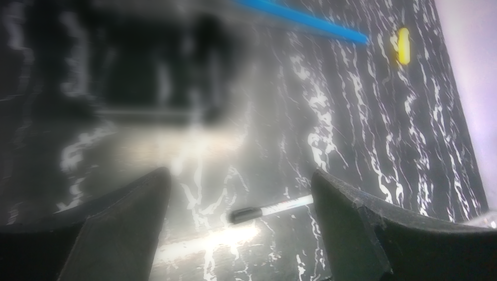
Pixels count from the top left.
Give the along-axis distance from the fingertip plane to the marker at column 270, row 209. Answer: 2.6 inches.
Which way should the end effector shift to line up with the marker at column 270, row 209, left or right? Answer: Right.
